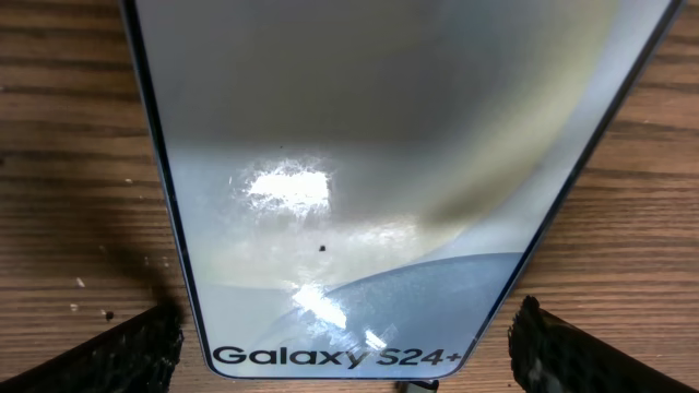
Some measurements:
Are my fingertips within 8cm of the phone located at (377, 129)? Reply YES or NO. YES.
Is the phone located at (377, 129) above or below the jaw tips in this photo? Above.
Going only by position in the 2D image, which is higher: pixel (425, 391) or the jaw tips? The jaw tips.
